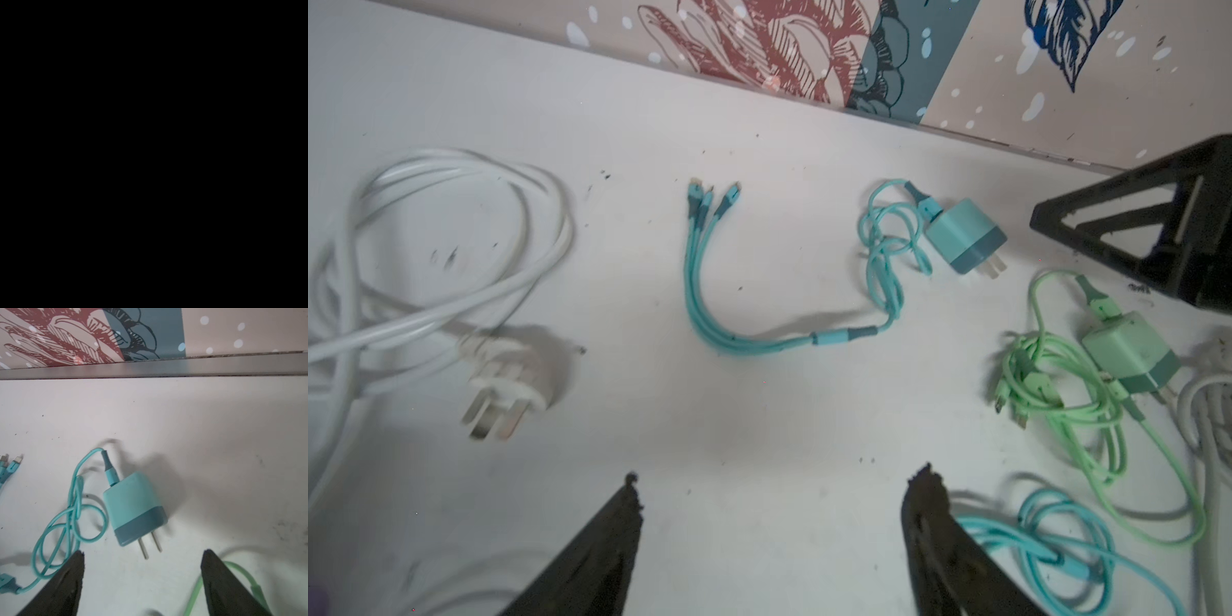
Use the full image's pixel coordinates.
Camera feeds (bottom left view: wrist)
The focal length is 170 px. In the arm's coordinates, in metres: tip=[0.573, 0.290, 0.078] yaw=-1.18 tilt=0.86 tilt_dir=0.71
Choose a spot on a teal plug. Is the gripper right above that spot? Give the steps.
Teal plug: pixel (135, 507)
Where the gripper would land: (165, 545)
Gap right in the image: about -0.017 m
Gap up in the image: about 0.027 m
Image right, in the arm's axes = (cos(yaw), sin(yaw)) = (cos(-1.18), sin(-1.18)) = (0.381, -0.925)
Image up, in the arm's axes = (-sin(yaw), cos(yaw)) = (0.925, 0.381)
Move = gap right * image right + gap up * image up = -0.017 * (0.381, -0.925) + 0.027 * (0.925, 0.381) = (0.018, 0.026) m
Target = tip + move = (0.573, 0.290) + (0.018, 0.026) = (0.591, 0.316) m
Distance to move = sqrt(0.018^2 + 0.026^2) = 0.032 m
Lined up (within 0.02 m)? 0.032 >= 0.02, so no
